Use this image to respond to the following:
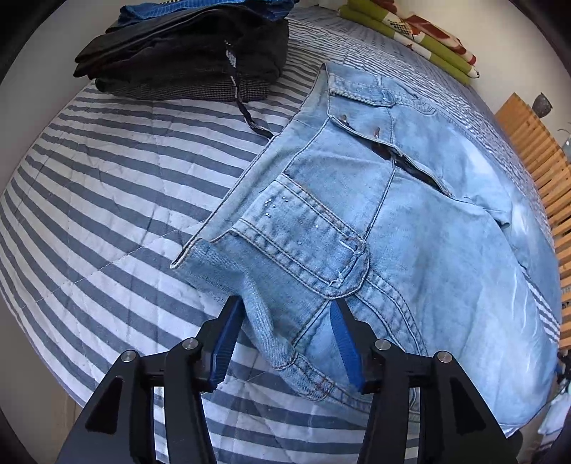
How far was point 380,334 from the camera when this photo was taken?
131 mm

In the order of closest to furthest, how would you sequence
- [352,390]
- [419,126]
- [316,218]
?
1. [352,390]
2. [316,218]
3. [419,126]

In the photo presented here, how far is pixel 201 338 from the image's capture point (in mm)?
79

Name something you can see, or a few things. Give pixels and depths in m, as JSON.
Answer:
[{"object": "little white tag", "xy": [231, 57], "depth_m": 0.144}, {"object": "jeans", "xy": [410, 221], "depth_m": 0.168}, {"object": "bed", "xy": [106, 200], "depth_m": 0.141}]

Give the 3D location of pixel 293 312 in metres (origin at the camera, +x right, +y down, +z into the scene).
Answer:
(0.004, 0.043, 0.132)

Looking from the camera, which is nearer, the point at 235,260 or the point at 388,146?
the point at 235,260

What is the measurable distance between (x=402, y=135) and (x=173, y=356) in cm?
29.1

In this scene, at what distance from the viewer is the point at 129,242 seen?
5.30 inches

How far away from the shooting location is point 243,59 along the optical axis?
0.16m

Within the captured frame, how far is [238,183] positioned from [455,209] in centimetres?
22.6

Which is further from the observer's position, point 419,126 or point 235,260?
point 419,126

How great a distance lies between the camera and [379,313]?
135 mm

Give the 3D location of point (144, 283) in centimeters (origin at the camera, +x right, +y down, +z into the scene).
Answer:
(-9.8, 2.8, 12.7)

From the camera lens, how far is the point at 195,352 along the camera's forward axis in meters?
0.07

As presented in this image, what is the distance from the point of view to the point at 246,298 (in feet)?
0.40

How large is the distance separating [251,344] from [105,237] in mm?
139

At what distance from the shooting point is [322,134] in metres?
0.18

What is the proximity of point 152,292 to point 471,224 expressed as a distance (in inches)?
12.27
